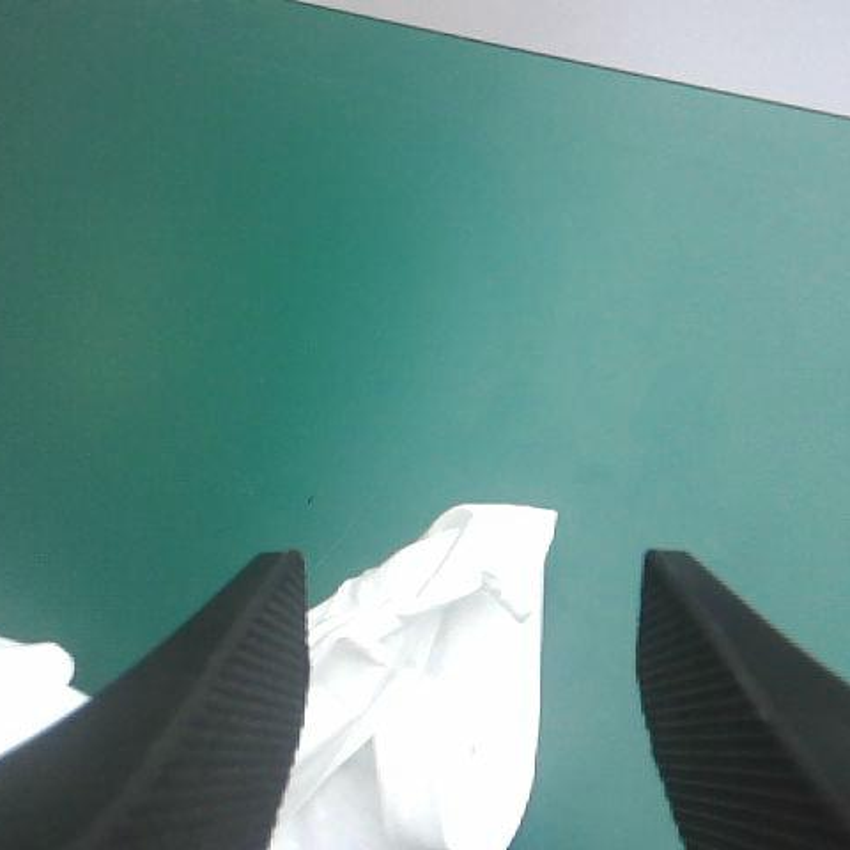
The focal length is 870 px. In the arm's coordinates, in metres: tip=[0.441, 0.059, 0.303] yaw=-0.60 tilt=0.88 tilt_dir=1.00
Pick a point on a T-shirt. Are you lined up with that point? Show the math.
T-shirt: pixel (443, 707)
Going straight down, the gripper lands at: (474, 773)
Offset right in the picture ≈ -0.011 m
Offset up in the picture ≈ 0.022 m
Picture right, in the arm's axes = (cos(yaw), sin(yaw)) = (cos(-0.60), sin(-0.60)) = (0.825, -0.565)
Picture up, in the arm's axes = (-sin(yaw), cos(yaw)) = (0.565, 0.825)
Move = offset right * picture right + offset up * picture up = -0.011 * (0.825, -0.565) + 0.022 * (0.565, 0.825) = (0.003, 0.024) m
Goal = tip + move = (0.441, 0.059) + (0.003, 0.024) = (0.444, 0.083) m
Length of the move = sqrt(0.003^2 + 0.024^2) = 0.024 m
Lined up (within 0.02 m)? 0.024 >= 0.02, so no
